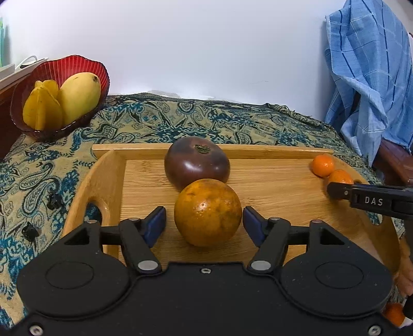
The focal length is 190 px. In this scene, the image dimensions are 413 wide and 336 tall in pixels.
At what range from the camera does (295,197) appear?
0.716ft

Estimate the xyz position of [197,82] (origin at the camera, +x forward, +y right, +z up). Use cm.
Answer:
(53.1, -2.4, 23.6)

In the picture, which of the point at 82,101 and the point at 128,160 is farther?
the point at 82,101

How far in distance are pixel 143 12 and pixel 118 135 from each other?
0.370 metres

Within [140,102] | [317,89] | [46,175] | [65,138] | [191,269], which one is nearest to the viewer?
[191,269]

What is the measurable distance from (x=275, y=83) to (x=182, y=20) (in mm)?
357

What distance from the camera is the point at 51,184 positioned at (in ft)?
0.566

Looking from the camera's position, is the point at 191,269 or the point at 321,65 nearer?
the point at 191,269

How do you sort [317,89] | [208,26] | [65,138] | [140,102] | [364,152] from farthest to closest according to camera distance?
[317,89] > [364,152] > [208,26] > [140,102] > [65,138]

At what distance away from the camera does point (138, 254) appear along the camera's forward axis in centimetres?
6.6

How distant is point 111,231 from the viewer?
0.089 m

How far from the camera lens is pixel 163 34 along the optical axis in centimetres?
42.5

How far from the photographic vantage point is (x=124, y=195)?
0.180 meters

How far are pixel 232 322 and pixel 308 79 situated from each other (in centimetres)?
73.8

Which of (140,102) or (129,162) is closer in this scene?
(129,162)

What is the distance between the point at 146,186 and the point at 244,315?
0.565 feet

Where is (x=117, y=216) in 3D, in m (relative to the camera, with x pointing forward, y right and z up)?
(0.159, -0.082, -0.049)

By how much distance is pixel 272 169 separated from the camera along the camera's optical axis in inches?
9.97

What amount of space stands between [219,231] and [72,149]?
238 millimetres

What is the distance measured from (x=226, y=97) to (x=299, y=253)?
51.3 cm

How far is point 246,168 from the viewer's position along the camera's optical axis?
24.5 cm

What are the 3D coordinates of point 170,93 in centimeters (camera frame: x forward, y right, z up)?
(52.8, -10.2, 20.2)

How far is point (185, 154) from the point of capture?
0.577 feet
